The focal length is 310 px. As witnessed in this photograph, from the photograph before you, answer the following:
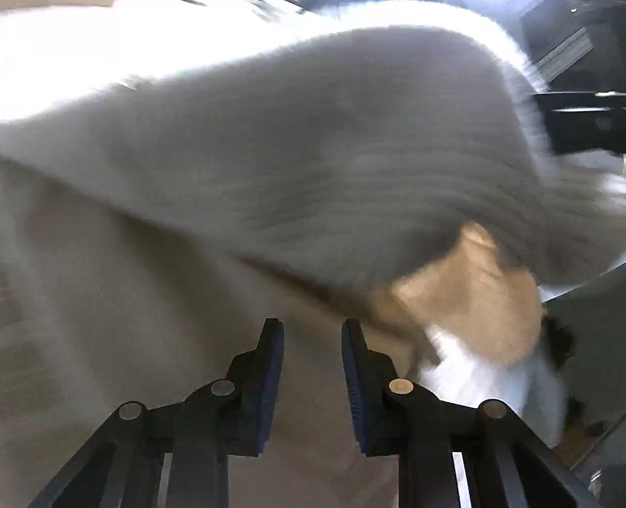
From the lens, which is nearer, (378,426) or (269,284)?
(378,426)

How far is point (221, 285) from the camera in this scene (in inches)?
6.40

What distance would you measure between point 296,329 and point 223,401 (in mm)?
105

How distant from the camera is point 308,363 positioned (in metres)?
0.172

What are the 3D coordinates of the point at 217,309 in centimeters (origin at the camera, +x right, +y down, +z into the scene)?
(-5.0, 3.0, 15.7)

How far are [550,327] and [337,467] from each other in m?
1.312

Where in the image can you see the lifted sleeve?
(294,166)

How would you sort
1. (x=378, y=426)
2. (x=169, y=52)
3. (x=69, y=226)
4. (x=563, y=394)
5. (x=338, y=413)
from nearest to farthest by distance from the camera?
(x=378, y=426)
(x=69, y=226)
(x=338, y=413)
(x=169, y=52)
(x=563, y=394)

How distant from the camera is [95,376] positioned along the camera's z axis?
4.25 inches

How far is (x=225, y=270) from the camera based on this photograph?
0.547 feet

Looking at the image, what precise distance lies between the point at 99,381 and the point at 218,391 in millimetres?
82

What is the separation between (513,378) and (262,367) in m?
0.393

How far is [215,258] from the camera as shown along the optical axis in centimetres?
16.6

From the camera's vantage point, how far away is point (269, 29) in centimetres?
37.3

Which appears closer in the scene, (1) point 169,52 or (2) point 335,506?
(2) point 335,506

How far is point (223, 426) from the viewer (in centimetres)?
6.7

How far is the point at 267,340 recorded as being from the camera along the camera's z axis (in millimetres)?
101

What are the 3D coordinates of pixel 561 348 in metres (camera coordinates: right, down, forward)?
(1.057, 0.416, 0.964)
